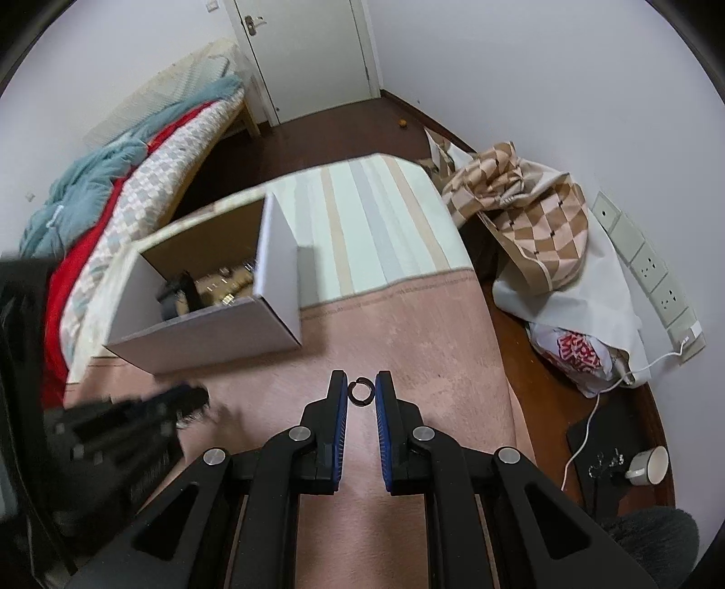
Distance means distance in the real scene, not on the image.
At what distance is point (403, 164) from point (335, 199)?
96 mm

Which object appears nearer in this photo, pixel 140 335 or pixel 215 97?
pixel 140 335

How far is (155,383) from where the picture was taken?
22.1 centimetres

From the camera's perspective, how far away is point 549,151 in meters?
0.57

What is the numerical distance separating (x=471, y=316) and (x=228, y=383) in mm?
204

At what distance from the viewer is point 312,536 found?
5.36 inches

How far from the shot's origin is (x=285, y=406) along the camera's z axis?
0.19 metres

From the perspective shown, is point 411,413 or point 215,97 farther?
point 215,97

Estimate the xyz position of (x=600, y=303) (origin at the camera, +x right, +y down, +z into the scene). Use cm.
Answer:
(49.4, -0.9, 41.7)

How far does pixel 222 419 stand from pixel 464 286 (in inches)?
8.87

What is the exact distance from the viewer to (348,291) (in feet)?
0.78

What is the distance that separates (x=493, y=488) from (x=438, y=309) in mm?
161

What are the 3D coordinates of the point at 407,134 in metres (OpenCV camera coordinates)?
(0.258, -0.961, 1.321)

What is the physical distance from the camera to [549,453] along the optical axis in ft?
1.51

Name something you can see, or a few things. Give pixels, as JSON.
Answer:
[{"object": "dark ring", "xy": [361, 391]}]

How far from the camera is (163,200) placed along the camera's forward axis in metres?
0.56

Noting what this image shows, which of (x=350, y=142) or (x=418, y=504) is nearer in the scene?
(x=418, y=504)

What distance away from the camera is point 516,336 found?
624 mm
